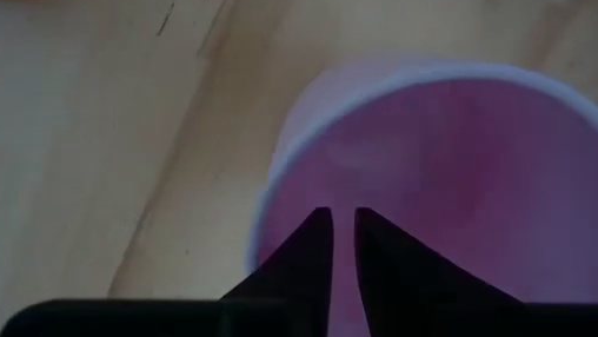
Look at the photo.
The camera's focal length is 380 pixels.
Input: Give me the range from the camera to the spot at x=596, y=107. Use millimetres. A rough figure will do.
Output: About 186 mm.
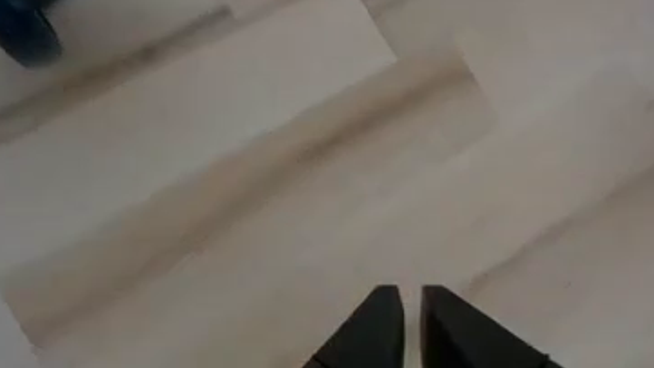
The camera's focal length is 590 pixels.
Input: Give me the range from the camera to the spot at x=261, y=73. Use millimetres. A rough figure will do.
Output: About 242 mm.
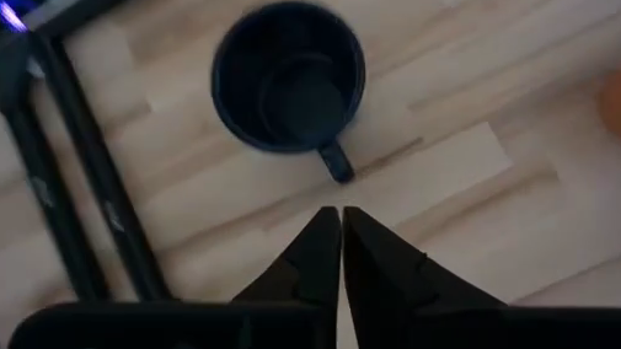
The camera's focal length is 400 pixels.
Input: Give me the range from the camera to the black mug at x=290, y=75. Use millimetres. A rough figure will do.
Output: About 343 mm.
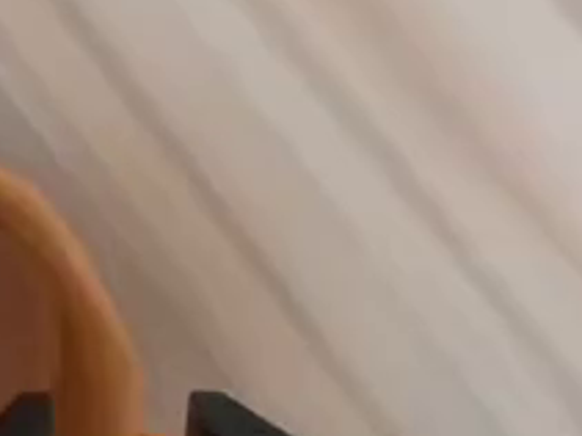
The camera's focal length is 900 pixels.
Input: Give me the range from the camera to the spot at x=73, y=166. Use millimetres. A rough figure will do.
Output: About 217 mm.
